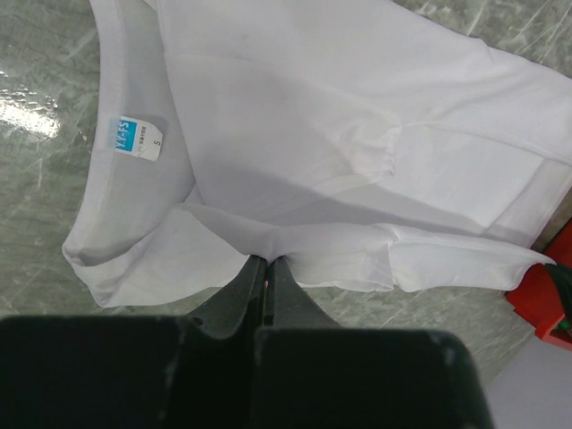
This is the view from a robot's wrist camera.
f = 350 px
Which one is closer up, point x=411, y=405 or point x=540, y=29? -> point x=411, y=405
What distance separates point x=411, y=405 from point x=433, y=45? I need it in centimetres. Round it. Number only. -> 31
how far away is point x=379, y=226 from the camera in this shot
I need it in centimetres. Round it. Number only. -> 32
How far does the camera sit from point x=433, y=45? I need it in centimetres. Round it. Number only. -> 27
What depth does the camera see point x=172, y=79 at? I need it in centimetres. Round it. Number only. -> 22
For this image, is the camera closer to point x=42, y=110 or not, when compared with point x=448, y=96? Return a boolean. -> true
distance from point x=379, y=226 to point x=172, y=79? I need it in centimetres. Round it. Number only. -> 21
